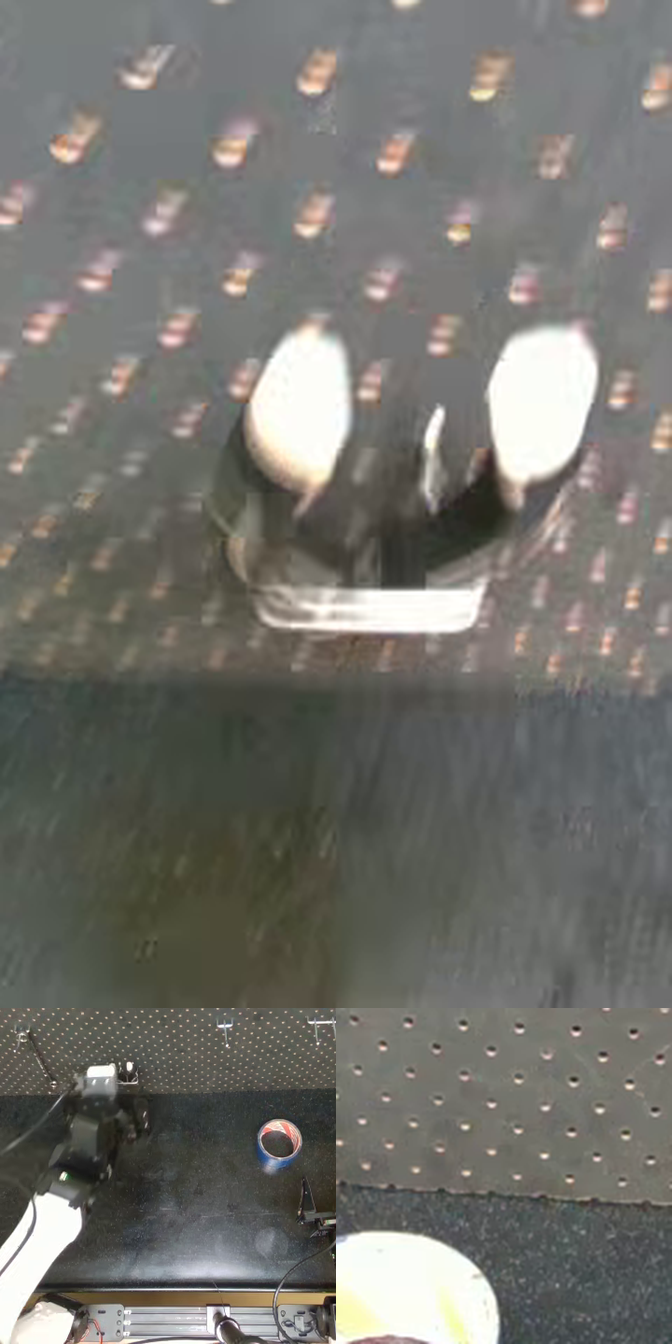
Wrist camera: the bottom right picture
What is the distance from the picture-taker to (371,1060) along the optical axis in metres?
0.36

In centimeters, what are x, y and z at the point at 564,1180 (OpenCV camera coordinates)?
(3.1, 0.2, 38.1)

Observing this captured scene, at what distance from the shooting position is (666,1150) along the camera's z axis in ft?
1.20

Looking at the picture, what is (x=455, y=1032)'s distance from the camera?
0.35m

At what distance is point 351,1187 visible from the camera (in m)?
0.40

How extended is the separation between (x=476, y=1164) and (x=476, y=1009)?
82 mm

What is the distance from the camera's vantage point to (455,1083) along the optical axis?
36.3 centimetres

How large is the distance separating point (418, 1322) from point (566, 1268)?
0.246 ft

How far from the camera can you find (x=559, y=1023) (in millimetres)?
339

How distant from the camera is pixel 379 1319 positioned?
30.6cm

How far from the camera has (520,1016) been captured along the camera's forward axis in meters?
0.34

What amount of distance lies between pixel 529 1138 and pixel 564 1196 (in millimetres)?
36

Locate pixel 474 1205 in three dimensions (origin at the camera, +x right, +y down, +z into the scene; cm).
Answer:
(-1.4, 1.4, 38.3)

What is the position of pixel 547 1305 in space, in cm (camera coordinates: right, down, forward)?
(1.9, 5.4, 32.6)

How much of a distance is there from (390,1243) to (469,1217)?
10.0cm

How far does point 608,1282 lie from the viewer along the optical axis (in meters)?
0.34

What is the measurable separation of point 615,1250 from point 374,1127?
5.25 inches
